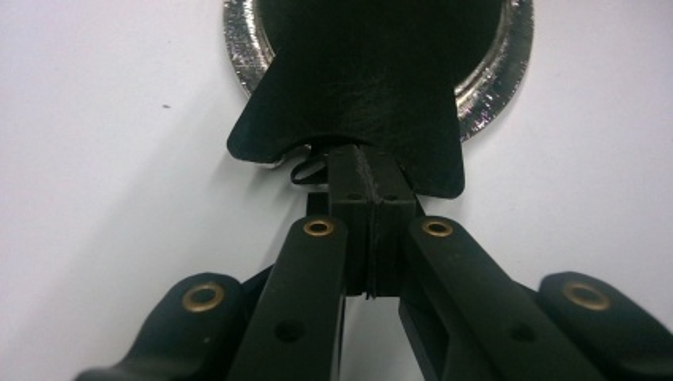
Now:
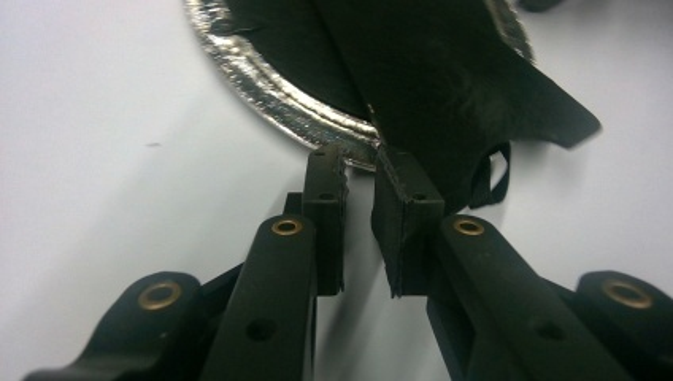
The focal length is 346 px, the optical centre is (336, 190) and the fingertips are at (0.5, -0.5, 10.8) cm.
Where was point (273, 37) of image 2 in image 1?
[282, 20]
